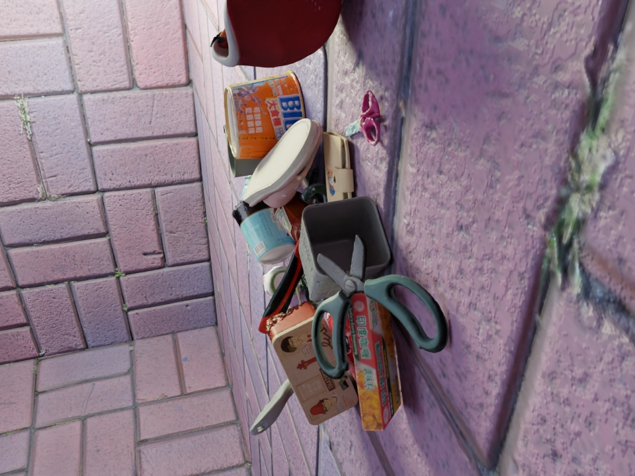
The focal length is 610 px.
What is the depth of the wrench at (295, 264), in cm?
91.6
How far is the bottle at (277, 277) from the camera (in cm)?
124.6
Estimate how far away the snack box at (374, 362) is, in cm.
69.9
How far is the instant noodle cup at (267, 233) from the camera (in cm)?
118.9
